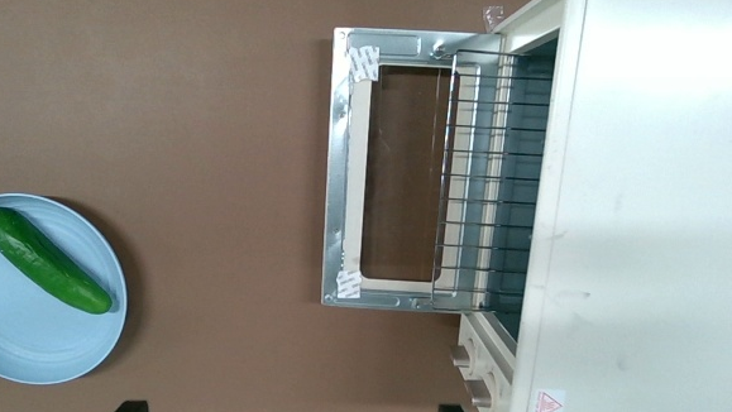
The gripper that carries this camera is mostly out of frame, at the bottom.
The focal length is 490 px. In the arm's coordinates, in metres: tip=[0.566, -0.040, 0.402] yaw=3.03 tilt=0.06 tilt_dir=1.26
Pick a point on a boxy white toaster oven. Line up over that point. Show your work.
Boxy white toaster oven: pixel (631, 224)
Where the gripper would land: (329, 222)
Error right in the image ≈ 0.217 m
Error up in the image ≈ 0.021 m
Image right, in the arm's axes = (cos(yaw), sin(yaw)) = (cos(3.03), sin(3.03)) = (-0.994, 0.111)
Image up, in the arm's axes = (-sin(yaw), cos(yaw)) = (-0.111, -0.994)
Move = error right · image right + error up · image up = 0.217 · (-0.994, 0.111) + 0.021 · (-0.111, -0.994) = (-0.218, 0.003) m
Goal = tip + move = (0.566, -0.040) + (-0.218, 0.003) = (0.348, -0.037) m
Distance to move = √((-0.218)² + 0.003²) = 0.218 m
Lined up to begin with (within 0.02 m)? 0.218 ≥ 0.02, so no
